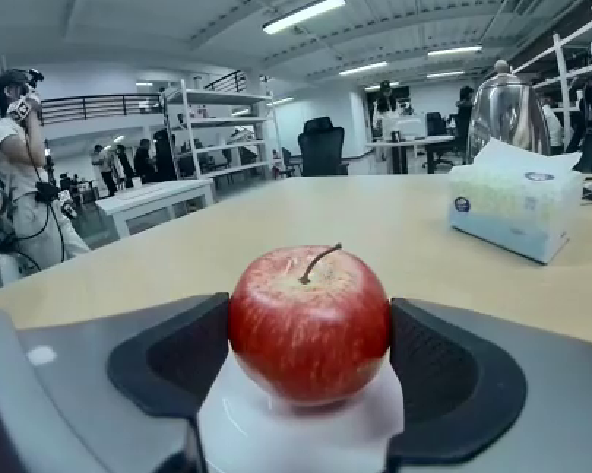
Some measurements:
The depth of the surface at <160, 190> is 1.09 metres.
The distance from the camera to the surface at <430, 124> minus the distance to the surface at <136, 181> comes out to 2.32 metres.
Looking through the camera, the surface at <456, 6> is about 1.73 metres away.
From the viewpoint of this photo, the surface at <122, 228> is 0.87 metres away.
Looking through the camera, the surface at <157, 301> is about 0.22 metres away.
